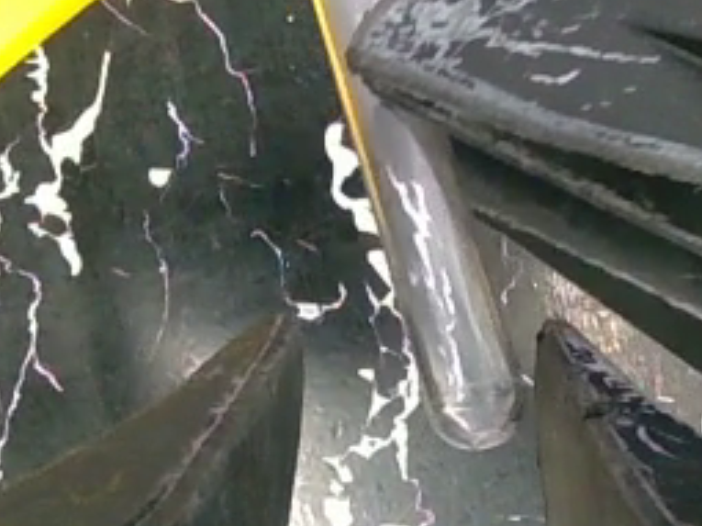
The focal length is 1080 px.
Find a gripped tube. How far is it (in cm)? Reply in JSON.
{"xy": [444, 301], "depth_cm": 14.2}
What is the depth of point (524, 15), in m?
0.141
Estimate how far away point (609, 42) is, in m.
0.140
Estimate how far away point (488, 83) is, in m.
0.136
